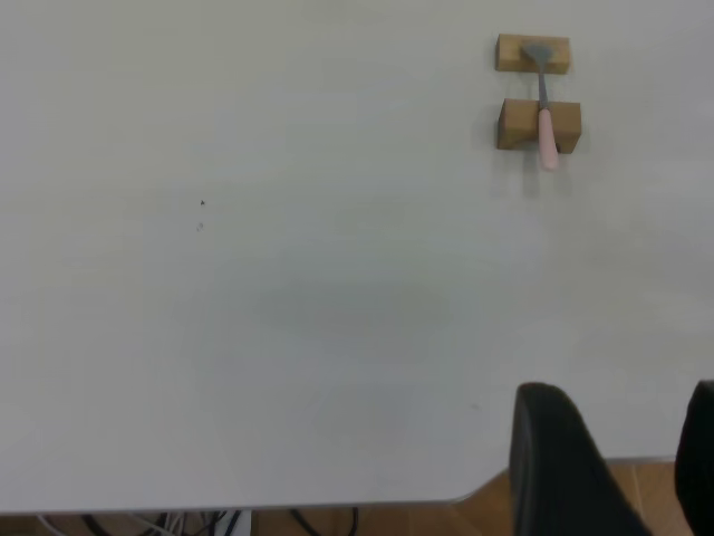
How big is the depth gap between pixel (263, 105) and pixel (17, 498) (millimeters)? 136 mm.
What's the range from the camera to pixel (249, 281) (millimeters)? 517 mm.
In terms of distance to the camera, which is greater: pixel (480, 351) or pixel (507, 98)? Pixel (507, 98).
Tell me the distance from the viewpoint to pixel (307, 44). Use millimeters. 619 mm.
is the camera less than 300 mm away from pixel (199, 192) No.
